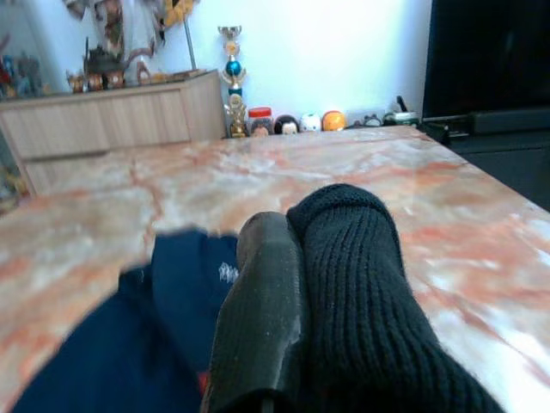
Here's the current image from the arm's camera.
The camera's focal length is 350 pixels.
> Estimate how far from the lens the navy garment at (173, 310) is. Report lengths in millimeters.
269 mm, roughly.
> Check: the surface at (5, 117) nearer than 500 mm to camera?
No.
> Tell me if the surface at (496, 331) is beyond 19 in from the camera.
No.
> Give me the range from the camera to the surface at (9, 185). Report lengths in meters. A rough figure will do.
1.12 m.
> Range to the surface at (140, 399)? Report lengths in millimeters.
About 236 mm from the camera.
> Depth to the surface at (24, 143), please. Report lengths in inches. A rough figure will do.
Looks like 39 in.
